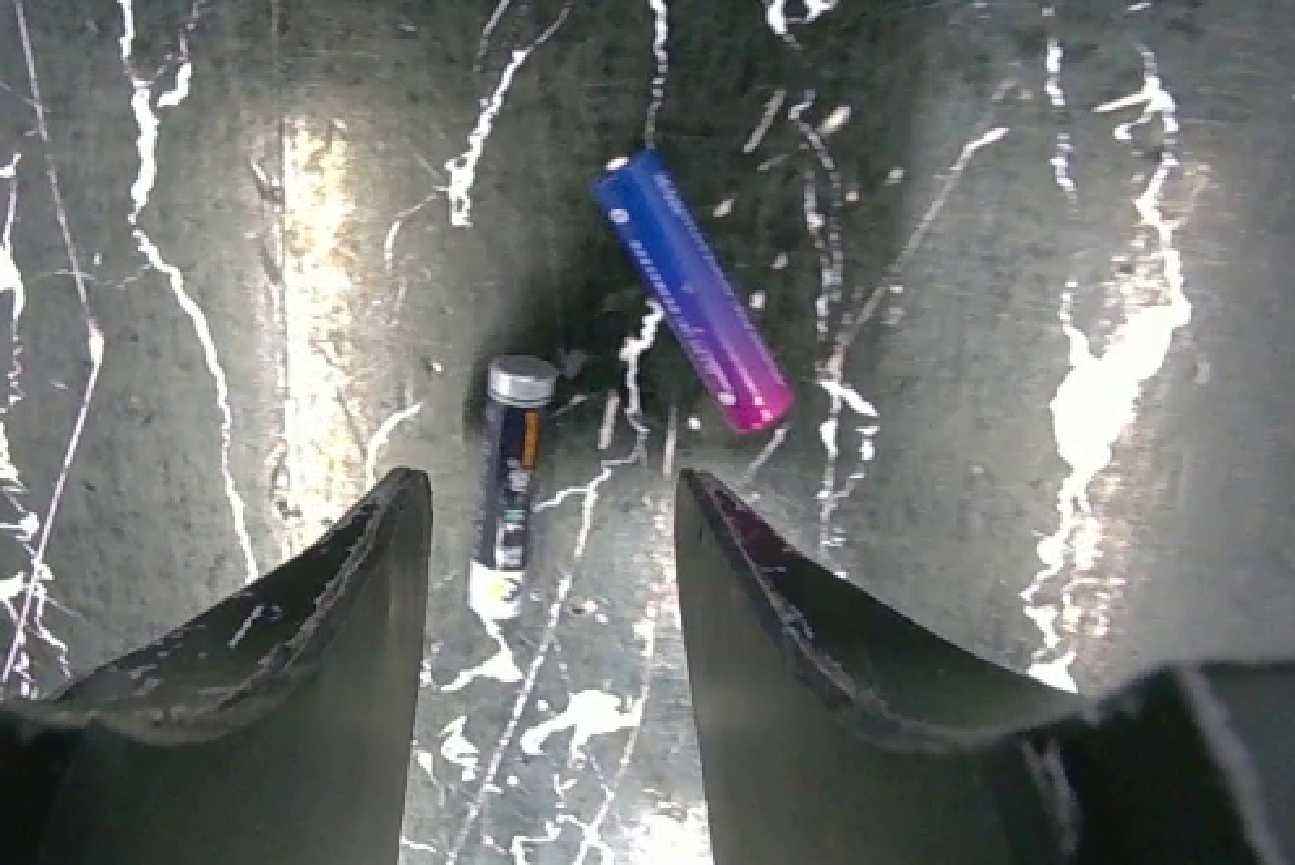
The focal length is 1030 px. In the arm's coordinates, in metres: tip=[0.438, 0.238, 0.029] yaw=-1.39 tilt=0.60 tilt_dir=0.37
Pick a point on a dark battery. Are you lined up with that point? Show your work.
Dark battery: pixel (513, 482)
Spot straight below the gripper: (568, 459)
Offset right in the picture ≈ -0.007 m
Offset up in the picture ≈ -0.001 m
Picture right, in the arm's axes = (cos(yaw), sin(yaw)) = (cos(-1.39), sin(-1.39)) = (0.180, -0.984)
Picture up, in the arm's axes = (-sin(yaw), cos(yaw)) = (0.984, 0.180)
Move = offset right · picture right + offset up · picture up = -0.007 · (0.180, -0.984) + (-0.001) · (0.984, 0.180) = (-0.002, 0.007) m
Goal = tip + move = (0.438, 0.238) + (-0.002, 0.007) = (0.436, 0.245) m
Distance to move = √((-0.002)² + 0.007²) = 0.007 m
Lined up (within 0.02 m)? 0.007 < 0.02, so yes
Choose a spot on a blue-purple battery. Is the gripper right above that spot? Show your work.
Blue-purple battery: pixel (690, 288)
Spot straight below the gripper: (568, 459)
Offset right in the picture ≈ 0.019 m
Offset up in the picture ≈ 0.030 m
Picture right, in the arm's axes = (cos(yaw), sin(yaw)) = (cos(-1.39), sin(-1.39)) = (0.180, -0.984)
Picture up, in the arm's axes = (-sin(yaw), cos(yaw)) = (0.984, 0.180)
Move = offset right · picture right + offset up · picture up = 0.019 · (0.180, -0.984) + 0.030 · (0.984, 0.180) = (0.033, -0.013) m
Goal = tip + move = (0.438, 0.238) + (0.033, -0.013) = (0.471, 0.225) m
Distance to move = √(0.033² + (-0.013)²) = 0.035 m
Lined up (within 0.02 m)? 0.035 ≥ 0.02, so no
